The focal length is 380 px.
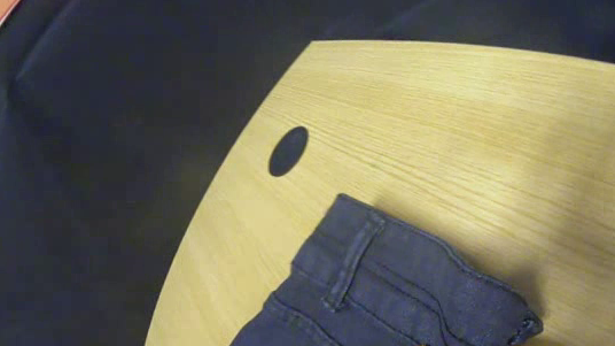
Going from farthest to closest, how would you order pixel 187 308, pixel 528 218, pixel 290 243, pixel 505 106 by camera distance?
1. pixel 187 308
2. pixel 290 243
3. pixel 505 106
4. pixel 528 218

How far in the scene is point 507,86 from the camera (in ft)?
0.589

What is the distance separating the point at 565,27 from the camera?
36.2 cm

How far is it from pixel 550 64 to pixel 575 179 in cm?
8.8

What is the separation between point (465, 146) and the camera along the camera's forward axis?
0.180 metres

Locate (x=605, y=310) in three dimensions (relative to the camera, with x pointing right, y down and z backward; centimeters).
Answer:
(10.5, 5.9, -9.3)

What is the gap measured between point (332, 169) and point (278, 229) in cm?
6.4

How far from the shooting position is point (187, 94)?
0.356m

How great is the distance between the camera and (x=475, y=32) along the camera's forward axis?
0.420 metres

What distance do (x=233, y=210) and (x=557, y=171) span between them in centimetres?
27.2

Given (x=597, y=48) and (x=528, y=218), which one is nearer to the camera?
(x=528, y=218)

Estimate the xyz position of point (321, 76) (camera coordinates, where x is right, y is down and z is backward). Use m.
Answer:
(0.008, -0.101, -0.338)

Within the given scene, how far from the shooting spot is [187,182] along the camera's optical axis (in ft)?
1.295

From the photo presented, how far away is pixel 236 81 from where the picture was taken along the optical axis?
380 mm

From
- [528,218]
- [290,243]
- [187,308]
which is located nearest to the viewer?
[528,218]

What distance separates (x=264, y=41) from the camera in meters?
0.375

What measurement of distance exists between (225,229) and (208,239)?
1.37 inches

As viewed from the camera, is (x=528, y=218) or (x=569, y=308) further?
(x=528, y=218)

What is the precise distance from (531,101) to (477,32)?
1.055 ft

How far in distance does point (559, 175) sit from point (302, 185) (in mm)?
178

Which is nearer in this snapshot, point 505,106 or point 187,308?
point 505,106

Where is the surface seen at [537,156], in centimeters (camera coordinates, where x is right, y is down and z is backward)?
(10.5, -1.0, -14.6)

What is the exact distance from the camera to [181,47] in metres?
0.332
